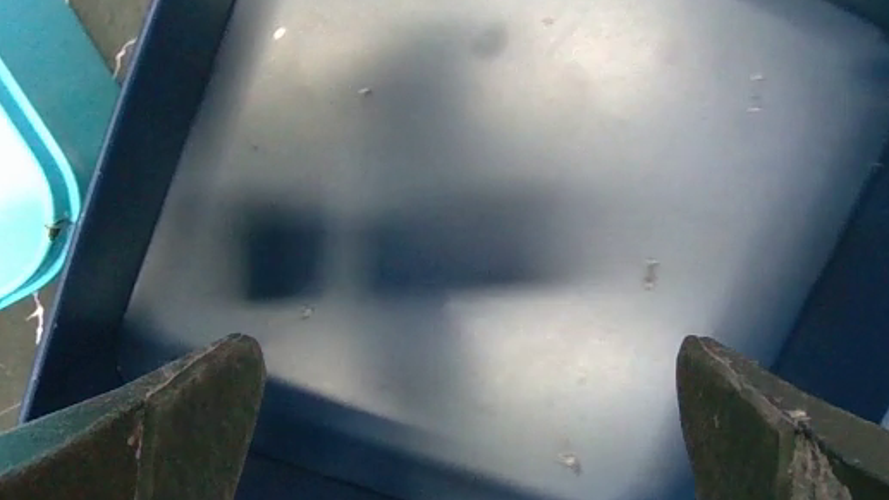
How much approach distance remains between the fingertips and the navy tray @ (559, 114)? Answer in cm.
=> It's 8.2 cm.
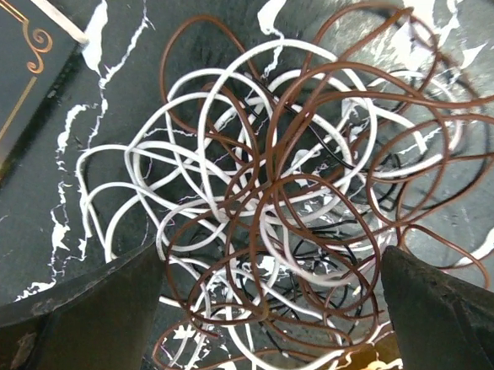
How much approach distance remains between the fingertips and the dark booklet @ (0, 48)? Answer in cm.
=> It's 5.4 cm.
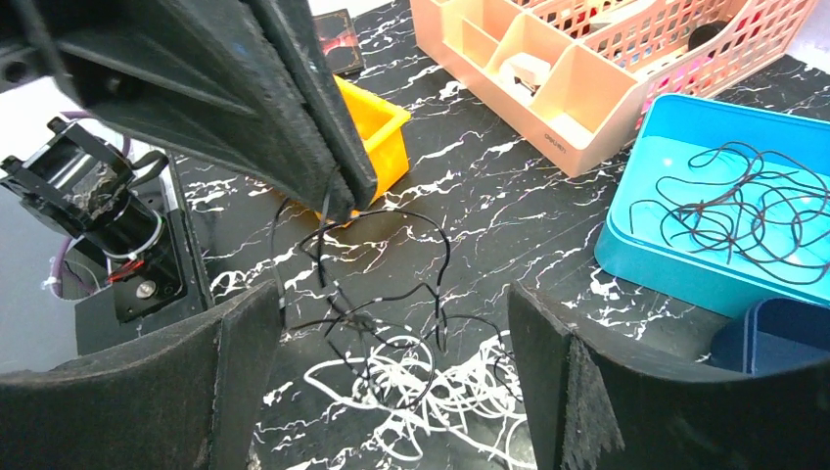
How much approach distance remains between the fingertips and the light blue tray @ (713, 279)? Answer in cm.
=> It's 9.4 cm.
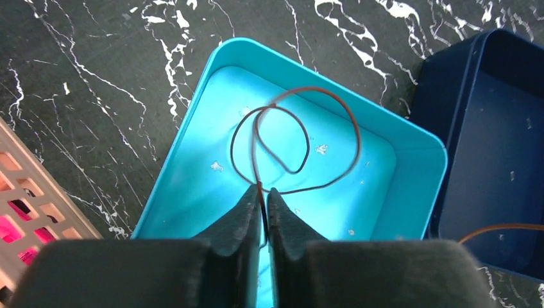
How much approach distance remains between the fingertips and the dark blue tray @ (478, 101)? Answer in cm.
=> It's 13.9 cm.
